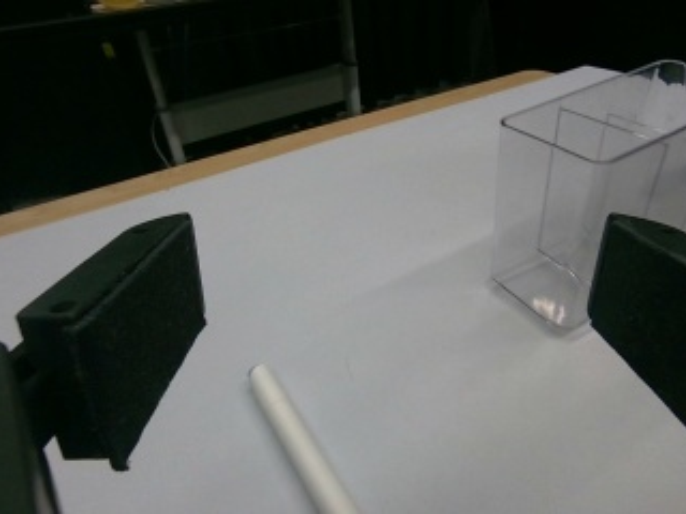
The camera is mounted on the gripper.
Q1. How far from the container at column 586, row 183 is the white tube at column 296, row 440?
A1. Around 6.7 inches.

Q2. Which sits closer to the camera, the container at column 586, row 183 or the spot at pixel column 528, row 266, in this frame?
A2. I'd say the container at column 586, row 183.

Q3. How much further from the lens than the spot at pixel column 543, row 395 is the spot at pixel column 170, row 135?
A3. by 58.8 inches

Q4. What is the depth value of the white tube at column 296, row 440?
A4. The white tube at column 296, row 440 sits about 8.1 inches away.

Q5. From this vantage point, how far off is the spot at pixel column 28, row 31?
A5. It's 38.9 inches away.

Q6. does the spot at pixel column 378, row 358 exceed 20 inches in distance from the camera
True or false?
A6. False

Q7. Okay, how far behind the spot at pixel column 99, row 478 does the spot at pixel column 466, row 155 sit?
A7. About 9.4 inches further away.

